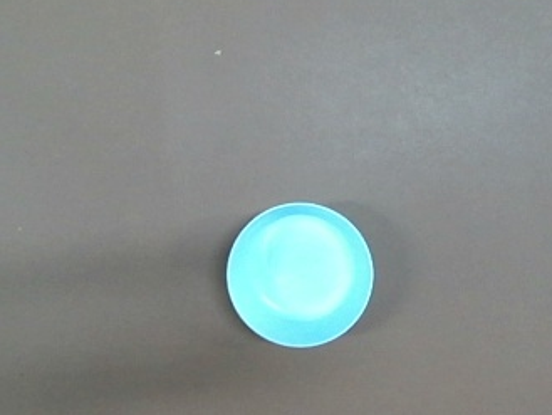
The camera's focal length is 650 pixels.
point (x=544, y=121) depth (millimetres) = 553
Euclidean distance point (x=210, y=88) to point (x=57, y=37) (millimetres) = 134
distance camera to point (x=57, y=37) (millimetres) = 575
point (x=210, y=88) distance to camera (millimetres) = 570
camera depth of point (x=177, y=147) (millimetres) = 576
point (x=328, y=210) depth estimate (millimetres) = 555
